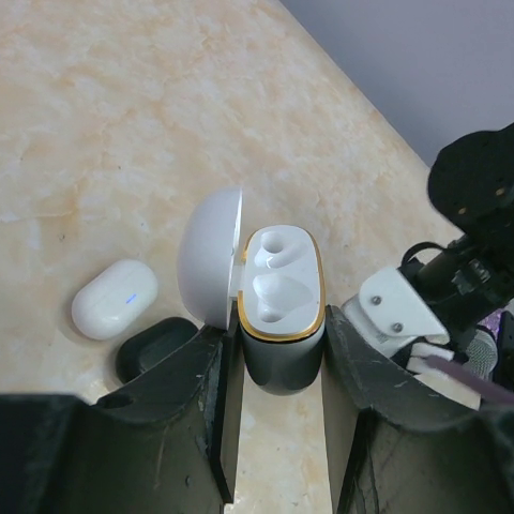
How much lateral travel brings the tool tip in line with the glossy white charging case seen at (268,275)?
=> Best guess: 0.3 centimeters left.
